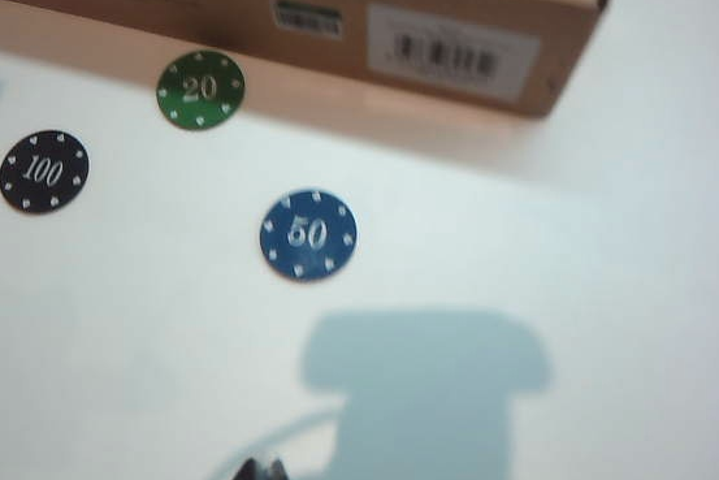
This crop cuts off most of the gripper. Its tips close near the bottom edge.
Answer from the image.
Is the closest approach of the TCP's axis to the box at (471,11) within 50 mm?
Nope
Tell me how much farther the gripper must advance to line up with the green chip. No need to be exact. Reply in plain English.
The green chip is 191 mm ahead.
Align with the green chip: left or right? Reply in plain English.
From what I can see, left.
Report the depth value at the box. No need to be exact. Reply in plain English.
About 194 mm.
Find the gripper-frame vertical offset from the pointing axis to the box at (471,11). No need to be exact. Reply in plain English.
You'd move 42 mm up.
